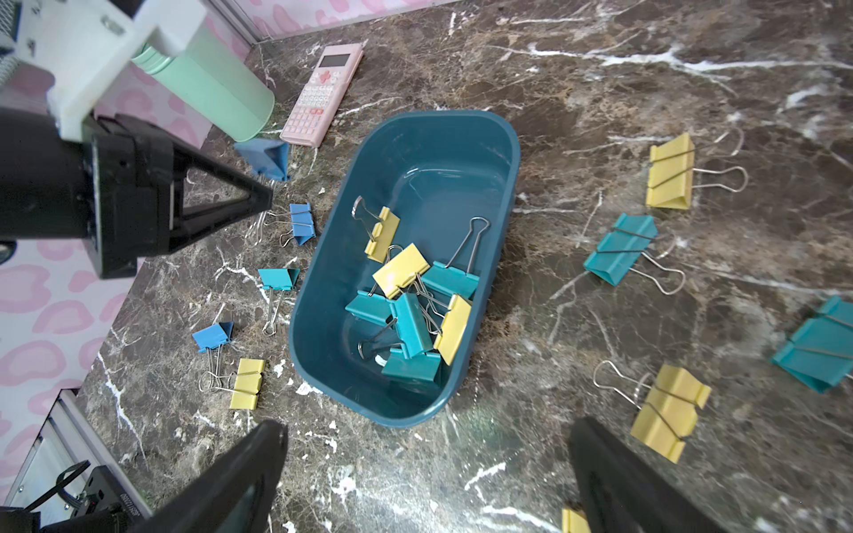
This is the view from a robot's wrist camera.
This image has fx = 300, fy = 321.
Question: What is the remaining forward travel for the fingers to reach the teal binder clip at column 413, row 332? Tell me briefly.
Answer: Still 15.0 centimetres.

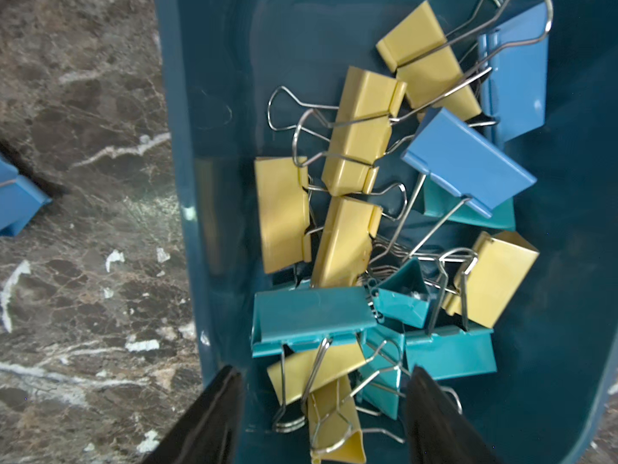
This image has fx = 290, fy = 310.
Question: What is the remaining forward travel for the fingers to reach the dark teal storage box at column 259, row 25? Tell me briefly.
Answer: Still 8.8 centimetres.

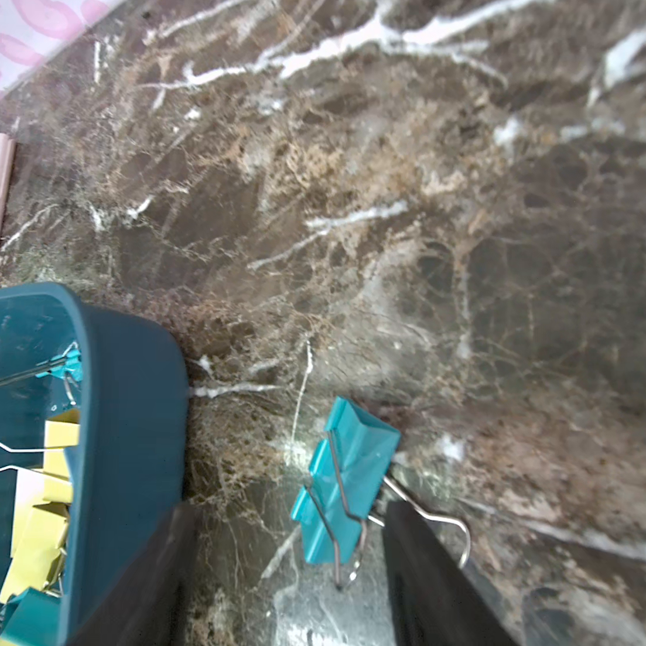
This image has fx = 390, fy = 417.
Question: What is the remaining forward travel for the fingers to reach the blue clip at column 363, row 438? Tell me briefly.
Answer: Still 4.0 centimetres.

